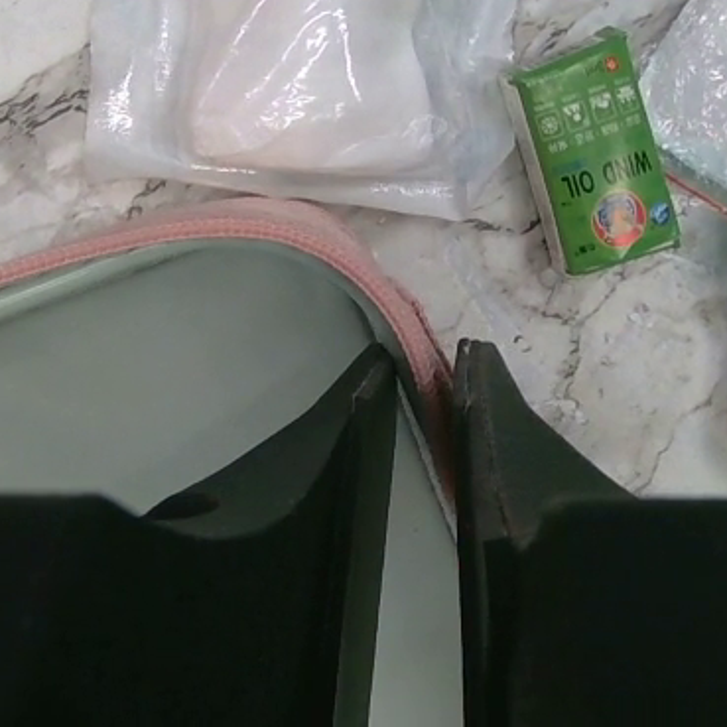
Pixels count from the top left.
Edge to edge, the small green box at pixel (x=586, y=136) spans 1.3 inches.
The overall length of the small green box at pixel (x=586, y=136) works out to 2.2 inches.
